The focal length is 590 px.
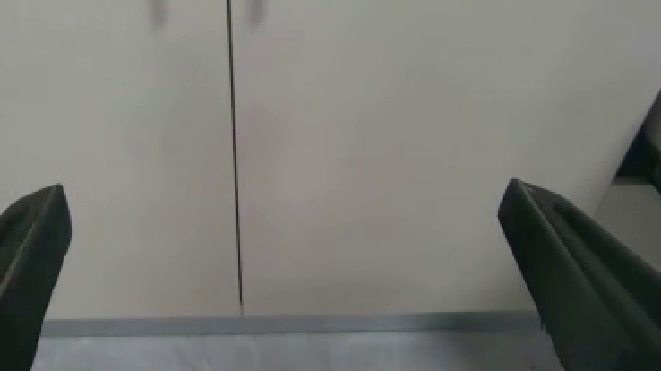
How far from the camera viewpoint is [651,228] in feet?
2.358

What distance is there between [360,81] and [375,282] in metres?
0.283

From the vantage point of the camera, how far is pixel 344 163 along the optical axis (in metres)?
0.607

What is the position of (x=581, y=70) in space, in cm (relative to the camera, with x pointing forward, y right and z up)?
(57.5, 22.3, 10.2)

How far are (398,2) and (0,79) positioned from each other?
0.354 meters

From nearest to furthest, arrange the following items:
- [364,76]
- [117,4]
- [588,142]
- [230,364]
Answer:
[117,4] < [364,76] < [588,142] < [230,364]

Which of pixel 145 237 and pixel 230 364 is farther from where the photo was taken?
pixel 230 364

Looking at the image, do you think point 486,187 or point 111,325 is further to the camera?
point 111,325

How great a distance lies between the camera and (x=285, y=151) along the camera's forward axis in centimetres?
58.8

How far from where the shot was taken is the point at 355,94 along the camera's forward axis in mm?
556

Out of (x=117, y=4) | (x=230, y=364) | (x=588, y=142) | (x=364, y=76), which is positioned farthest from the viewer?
(x=230, y=364)

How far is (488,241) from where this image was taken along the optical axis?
706mm

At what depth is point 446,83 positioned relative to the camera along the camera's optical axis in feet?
1.843

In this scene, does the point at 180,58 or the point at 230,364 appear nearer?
the point at 180,58

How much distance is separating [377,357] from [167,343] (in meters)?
0.304

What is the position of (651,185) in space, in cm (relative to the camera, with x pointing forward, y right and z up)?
(66.6, 33.1, -0.2)

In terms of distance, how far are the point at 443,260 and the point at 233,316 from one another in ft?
0.891

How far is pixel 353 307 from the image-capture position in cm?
75.8

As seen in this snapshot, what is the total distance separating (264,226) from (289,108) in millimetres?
155

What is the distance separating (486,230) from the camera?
695 millimetres

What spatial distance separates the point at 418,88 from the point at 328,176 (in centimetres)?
12.6

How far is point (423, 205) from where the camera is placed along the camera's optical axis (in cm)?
65.8

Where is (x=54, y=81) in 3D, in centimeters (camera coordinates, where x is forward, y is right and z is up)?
(50.4, -25.0, 9.5)
